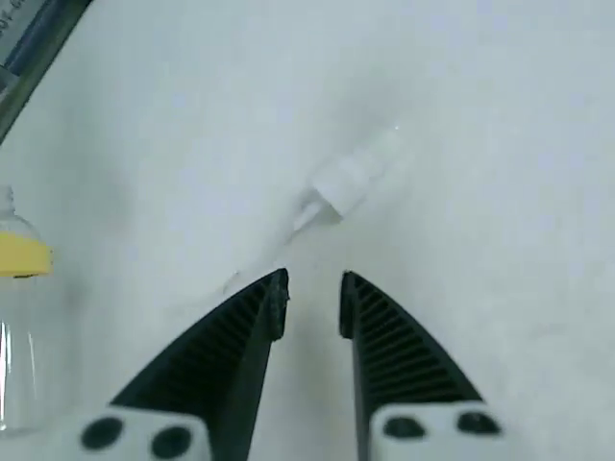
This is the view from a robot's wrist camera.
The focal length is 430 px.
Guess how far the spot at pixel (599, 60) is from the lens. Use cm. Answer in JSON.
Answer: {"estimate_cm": 17.3}
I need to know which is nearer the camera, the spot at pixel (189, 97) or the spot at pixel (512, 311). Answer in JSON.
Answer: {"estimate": "spot at pixel (512, 311)"}
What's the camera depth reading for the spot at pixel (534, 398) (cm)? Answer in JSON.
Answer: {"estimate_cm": 14.2}
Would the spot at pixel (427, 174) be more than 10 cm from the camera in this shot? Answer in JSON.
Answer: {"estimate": true}
